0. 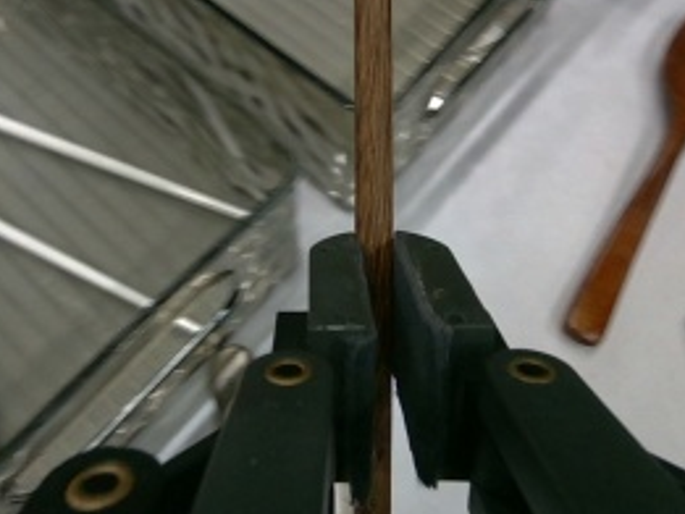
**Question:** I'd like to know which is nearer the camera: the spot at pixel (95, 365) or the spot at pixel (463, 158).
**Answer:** The spot at pixel (95, 365).

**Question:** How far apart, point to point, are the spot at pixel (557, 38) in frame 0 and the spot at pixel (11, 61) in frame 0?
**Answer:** Approximately 0.254 metres.

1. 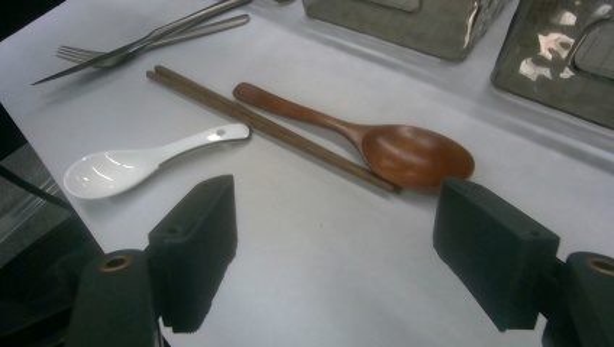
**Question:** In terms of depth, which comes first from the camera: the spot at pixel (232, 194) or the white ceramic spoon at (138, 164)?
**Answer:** The spot at pixel (232, 194).

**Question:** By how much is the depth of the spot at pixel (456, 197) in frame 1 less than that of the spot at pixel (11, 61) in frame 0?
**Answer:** 0.164 metres.

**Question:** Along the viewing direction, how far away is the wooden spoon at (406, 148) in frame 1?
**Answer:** Approximately 0.183 metres.

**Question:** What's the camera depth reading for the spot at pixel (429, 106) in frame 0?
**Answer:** Approximately 0.200 metres.

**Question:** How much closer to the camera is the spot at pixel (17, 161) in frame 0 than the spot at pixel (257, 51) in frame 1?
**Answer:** 0.046 metres.

